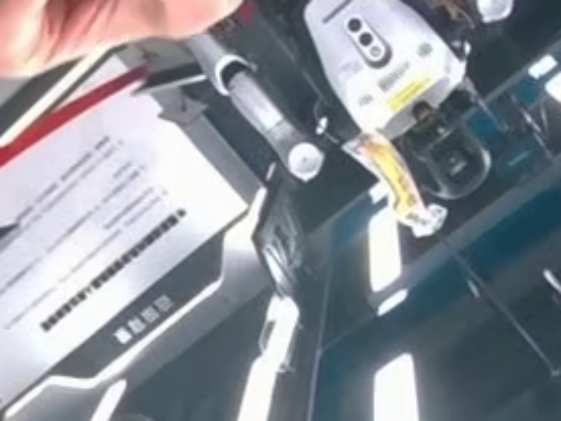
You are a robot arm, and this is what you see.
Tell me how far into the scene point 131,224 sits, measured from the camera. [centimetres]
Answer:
The camera is 609.5 cm from point 131,224.
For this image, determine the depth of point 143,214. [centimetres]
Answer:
I'd estimate 611.4 cm.
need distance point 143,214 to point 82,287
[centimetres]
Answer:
Close to 65.9 cm.
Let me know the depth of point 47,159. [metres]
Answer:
Looks like 6.051 m.
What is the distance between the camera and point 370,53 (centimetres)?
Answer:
The camera is 208.3 cm from point 370,53.
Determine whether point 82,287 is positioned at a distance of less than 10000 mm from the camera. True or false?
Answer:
true
